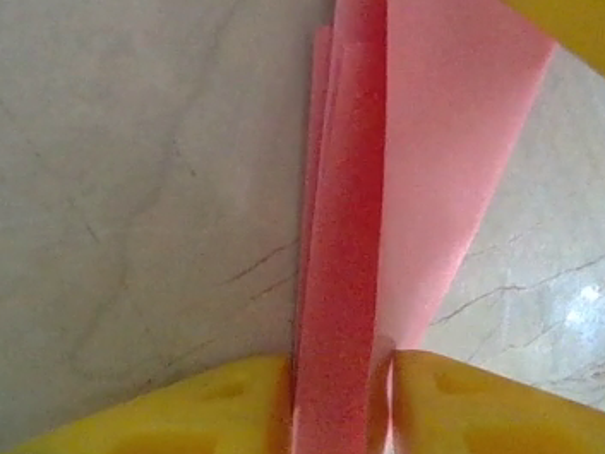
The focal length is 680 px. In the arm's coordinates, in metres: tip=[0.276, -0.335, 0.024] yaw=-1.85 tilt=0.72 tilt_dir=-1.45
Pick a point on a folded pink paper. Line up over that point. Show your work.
Folded pink paper: pixel (420, 11)
Going straight down, the gripper lands at: (331, 381)
Error right in the image ≈ 0.014 m
Error up in the image ≈ 0.051 m
Image right, in the arm's axes = (cos(yaw), sin(yaw)) = (cos(-1.85), sin(-1.85)) = (-0.276, -0.961)
Image up, in the arm's axes = (-sin(yaw), cos(yaw)) = (0.961, -0.276)
Move = error right · image right + error up · image up = 0.014 · (-0.276, -0.961) + 0.051 · (0.961, -0.276) = (0.045, -0.028) m
Goal = tip + move = (0.276, -0.335) + (0.045, -0.028) = (0.321, -0.363) m
Length of the move = √(0.045² + (-0.028)²) = 0.053 m
Lined up to begin with (within 0.02 m)? 0.053 ≥ 0.02, so no
